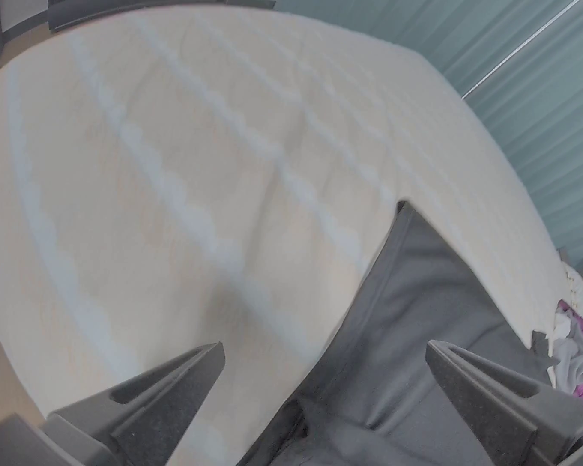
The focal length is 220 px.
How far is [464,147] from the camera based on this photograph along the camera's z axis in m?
0.411

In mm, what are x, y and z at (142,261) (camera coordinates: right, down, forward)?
(-81, 15, 110)

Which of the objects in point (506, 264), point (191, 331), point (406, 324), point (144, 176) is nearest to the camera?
point (191, 331)

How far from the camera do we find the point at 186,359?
7.6cm

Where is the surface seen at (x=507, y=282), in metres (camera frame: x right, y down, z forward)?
(0.353, 0.081, 0.258)

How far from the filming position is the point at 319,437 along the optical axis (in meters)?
0.099

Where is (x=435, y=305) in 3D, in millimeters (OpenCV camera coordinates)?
(128, 66, 168)

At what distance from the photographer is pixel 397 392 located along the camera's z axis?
125 millimetres

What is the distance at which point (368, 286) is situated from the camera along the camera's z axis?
15.3cm

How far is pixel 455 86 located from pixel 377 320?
1.530m

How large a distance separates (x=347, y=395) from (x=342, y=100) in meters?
0.301

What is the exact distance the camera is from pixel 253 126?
176 mm

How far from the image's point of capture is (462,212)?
26.5 cm

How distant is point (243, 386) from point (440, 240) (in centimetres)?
21.6

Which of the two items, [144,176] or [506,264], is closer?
[144,176]

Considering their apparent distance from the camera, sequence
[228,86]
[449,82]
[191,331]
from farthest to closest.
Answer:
[449,82] → [228,86] → [191,331]

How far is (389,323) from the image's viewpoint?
14.5 centimetres

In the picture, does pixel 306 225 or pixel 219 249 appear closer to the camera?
pixel 219 249

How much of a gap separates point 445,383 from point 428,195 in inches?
9.15

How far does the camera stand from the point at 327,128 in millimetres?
212

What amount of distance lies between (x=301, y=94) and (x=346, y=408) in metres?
0.286

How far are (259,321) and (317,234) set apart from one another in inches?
2.82

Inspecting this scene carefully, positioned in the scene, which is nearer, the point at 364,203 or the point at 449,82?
the point at 364,203
